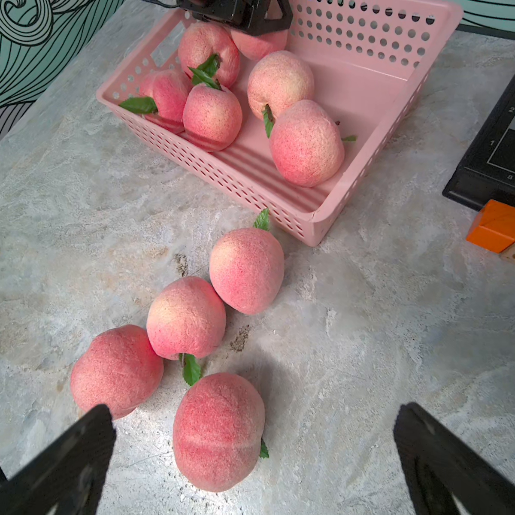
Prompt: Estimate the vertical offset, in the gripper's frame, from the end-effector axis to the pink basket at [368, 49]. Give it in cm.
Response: Up: 14.1 cm

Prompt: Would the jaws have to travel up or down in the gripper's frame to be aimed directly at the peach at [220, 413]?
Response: Down

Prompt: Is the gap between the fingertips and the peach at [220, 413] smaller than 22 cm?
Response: Yes

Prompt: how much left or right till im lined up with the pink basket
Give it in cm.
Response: Right: 14.6 cm

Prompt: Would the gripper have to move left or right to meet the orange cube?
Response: Right

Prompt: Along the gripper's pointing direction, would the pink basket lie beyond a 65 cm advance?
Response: No

